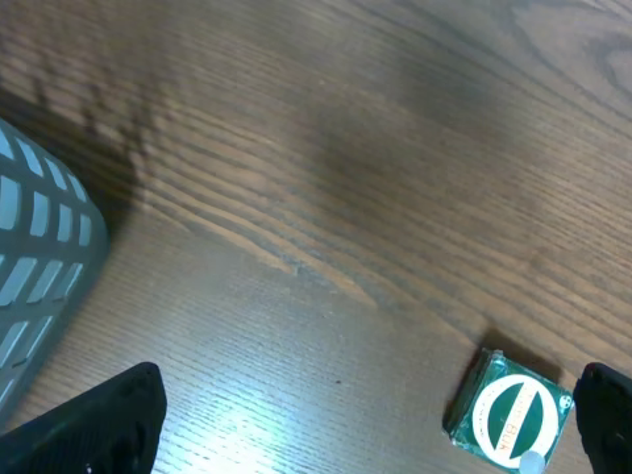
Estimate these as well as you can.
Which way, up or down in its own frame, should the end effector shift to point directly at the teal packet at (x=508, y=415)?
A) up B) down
B)
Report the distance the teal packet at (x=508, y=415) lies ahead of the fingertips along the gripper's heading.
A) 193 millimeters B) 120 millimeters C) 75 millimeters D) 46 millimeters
B)
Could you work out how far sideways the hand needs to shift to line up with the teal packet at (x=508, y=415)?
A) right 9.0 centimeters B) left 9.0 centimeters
A)
